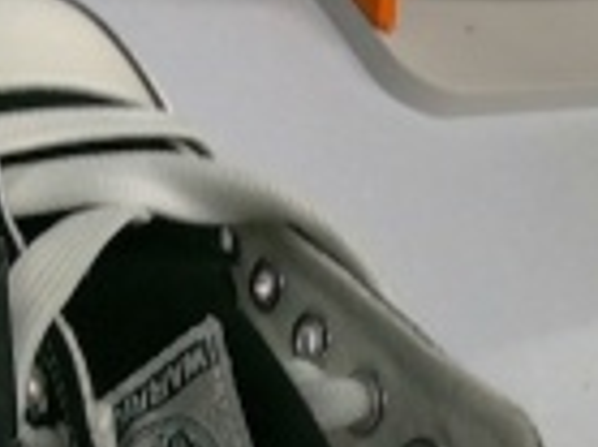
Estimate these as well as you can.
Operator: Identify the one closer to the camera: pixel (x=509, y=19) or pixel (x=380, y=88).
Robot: pixel (x=380, y=88)
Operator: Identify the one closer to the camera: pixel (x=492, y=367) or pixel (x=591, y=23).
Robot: pixel (x=492, y=367)
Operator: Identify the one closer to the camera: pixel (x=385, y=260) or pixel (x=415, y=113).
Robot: pixel (x=385, y=260)
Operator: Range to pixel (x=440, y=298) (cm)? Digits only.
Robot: 26.5
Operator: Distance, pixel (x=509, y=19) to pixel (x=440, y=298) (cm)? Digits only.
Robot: 16.3
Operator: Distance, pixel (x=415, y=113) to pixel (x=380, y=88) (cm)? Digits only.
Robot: 1.5
